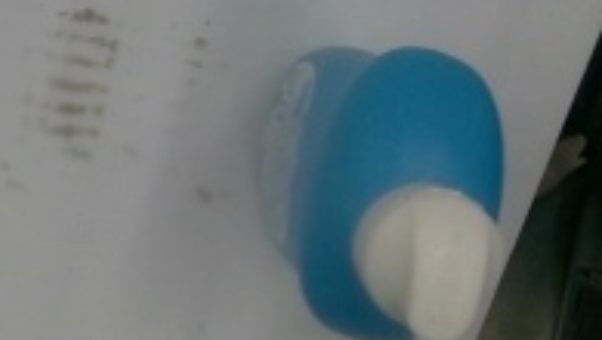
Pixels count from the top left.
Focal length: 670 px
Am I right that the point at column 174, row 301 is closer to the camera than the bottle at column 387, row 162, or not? nope
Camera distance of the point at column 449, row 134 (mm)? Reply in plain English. The camera is 187 mm from the point at column 449, row 134.
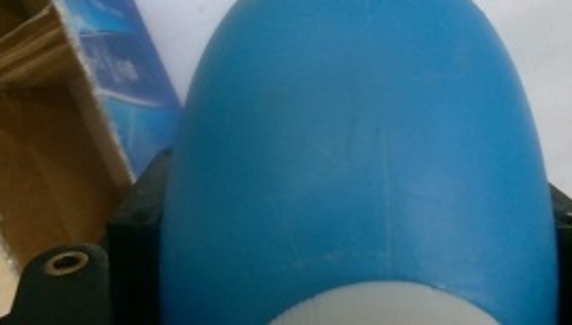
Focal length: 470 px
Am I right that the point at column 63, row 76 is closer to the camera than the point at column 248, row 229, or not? nope
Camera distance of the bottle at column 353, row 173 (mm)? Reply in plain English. The camera is 65 mm from the bottle at column 353, row 173.
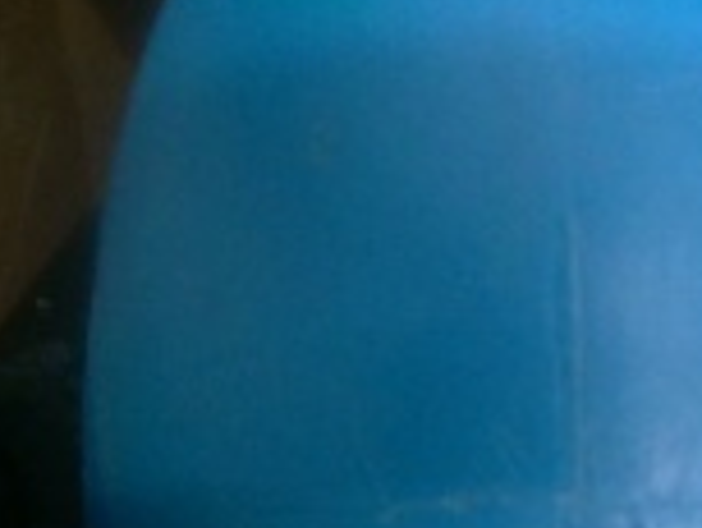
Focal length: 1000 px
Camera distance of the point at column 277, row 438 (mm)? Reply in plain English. The camera is 65 mm from the point at column 277, row 438.
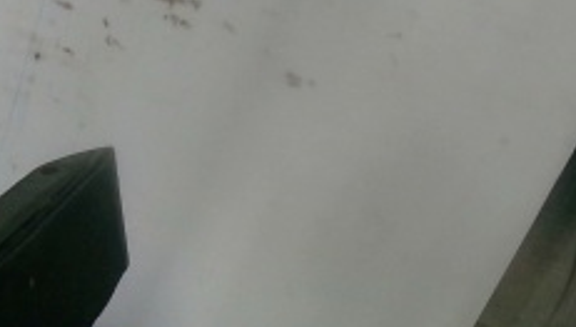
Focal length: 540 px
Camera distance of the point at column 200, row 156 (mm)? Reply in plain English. The camera is 306 mm from the point at column 200, row 156.
